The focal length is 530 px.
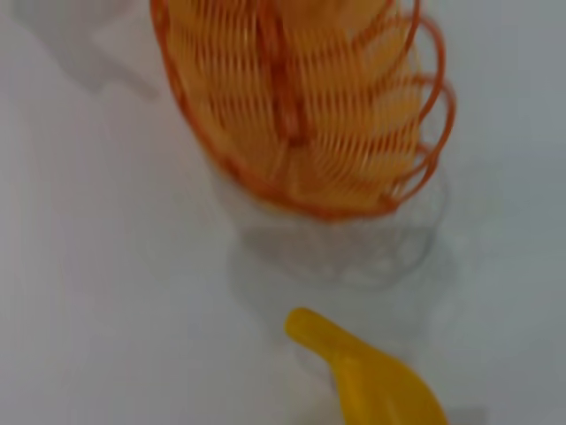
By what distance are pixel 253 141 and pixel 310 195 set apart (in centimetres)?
3.7

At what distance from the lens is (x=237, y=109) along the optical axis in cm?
24.7

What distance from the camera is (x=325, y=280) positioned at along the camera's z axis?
0.780ft

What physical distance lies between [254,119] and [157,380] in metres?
0.120

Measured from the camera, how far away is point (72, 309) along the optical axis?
211 mm

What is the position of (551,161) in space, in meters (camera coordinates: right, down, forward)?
(0.140, -0.028, 0.288)

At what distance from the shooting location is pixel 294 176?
0.798 ft

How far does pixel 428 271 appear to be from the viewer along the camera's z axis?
25.0 cm

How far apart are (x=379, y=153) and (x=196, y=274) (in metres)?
0.099

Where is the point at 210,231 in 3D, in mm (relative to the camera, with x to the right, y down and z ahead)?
(-34, 8, 234)

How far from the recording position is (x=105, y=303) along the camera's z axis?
8.44 inches

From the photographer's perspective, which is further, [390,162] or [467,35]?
[467,35]

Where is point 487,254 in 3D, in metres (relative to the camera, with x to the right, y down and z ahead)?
(0.096, 0.020, 0.260)

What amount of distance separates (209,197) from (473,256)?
12.9 cm

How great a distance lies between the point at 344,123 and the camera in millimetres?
257

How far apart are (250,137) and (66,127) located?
0.080 metres

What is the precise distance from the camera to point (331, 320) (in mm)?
232

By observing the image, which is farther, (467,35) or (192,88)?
(467,35)

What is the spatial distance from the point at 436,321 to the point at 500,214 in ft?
0.224

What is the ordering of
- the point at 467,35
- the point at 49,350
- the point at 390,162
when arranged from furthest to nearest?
1. the point at 467,35
2. the point at 390,162
3. the point at 49,350

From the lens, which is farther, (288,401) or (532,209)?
(532,209)

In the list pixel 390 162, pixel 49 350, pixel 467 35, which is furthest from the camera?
pixel 467 35

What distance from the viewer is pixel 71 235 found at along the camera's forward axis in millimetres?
221
